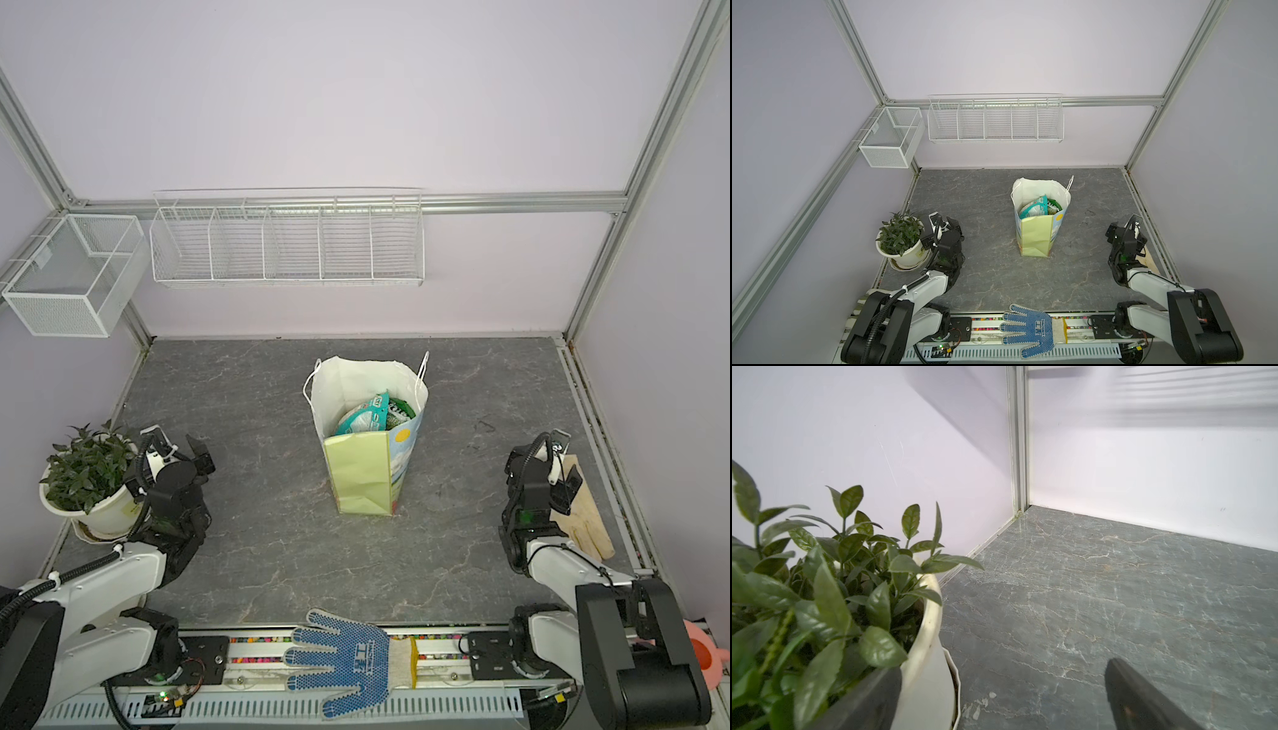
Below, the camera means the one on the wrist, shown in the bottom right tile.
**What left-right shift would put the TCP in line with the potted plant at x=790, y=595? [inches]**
Around 3.7 in left.

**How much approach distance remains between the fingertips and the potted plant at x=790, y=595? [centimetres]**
The potted plant at x=790, y=595 is 1.9 cm ahead.

